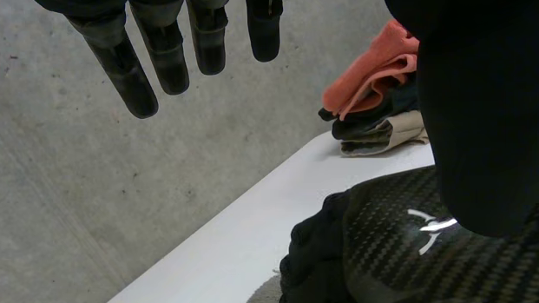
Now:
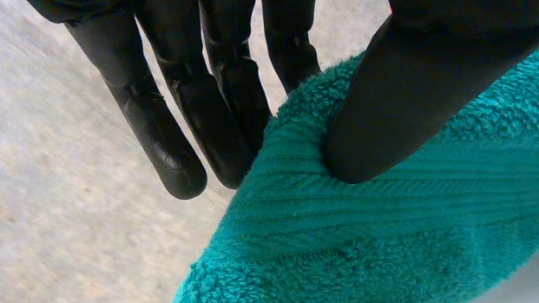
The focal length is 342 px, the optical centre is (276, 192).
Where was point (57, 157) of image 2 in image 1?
out of view
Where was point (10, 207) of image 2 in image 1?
out of view
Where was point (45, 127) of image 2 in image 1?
out of view
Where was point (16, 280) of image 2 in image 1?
out of view
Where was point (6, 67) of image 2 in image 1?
out of view
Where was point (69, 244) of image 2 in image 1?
out of view
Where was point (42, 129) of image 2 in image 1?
out of view
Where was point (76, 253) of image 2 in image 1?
out of view
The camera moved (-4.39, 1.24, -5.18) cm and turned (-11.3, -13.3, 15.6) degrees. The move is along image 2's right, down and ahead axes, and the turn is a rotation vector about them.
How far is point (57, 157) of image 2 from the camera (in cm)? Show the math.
Match in image 1: out of view, so can't triangulate
Depth by eye ≈ 60.2 cm
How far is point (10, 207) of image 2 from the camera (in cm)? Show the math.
Match in image 1: out of view, so can't triangulate
Depth by eye ≈ 57.1 cm
